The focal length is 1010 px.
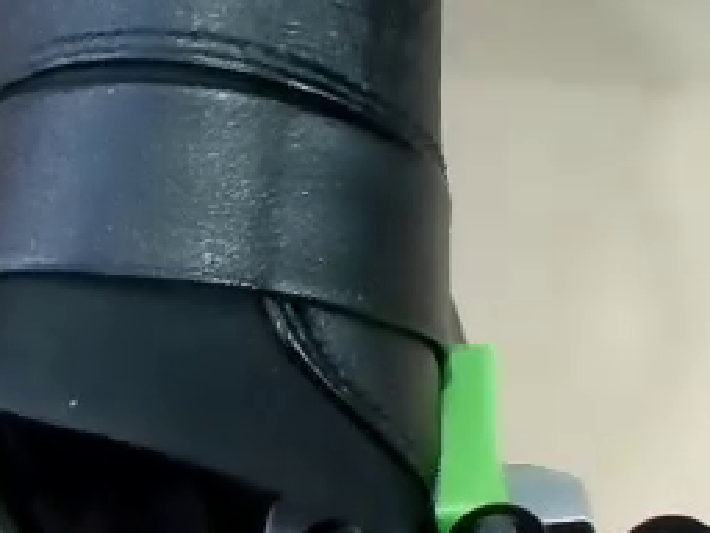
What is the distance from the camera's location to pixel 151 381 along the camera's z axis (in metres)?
0.100

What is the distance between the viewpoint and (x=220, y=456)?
102 mm

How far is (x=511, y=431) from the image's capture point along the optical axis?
0.417 m

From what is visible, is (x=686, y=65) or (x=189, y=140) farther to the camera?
(x=686, y=65)

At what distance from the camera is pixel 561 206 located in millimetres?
387

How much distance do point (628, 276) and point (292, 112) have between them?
12.05 inches

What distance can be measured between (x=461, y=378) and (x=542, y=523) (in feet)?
0.091

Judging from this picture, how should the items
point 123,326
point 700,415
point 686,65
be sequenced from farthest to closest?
1. point 700,415
2. point 686,65
3. point 123,326

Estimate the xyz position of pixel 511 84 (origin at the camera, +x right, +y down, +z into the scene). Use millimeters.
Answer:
(60, -69, 378)

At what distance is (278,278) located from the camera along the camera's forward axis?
0.104 metres

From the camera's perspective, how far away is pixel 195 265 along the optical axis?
10.1 centimetres

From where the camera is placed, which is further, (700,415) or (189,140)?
(700,415)

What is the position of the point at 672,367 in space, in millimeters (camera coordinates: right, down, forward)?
(128, 43, 396)

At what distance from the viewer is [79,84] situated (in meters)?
0.104

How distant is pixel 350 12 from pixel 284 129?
1.6 cm

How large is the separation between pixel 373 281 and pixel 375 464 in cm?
2.0

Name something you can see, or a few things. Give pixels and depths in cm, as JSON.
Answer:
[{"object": "shoe", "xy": [198, 15], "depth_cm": 10.4}]

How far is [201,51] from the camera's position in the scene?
104 millimetres
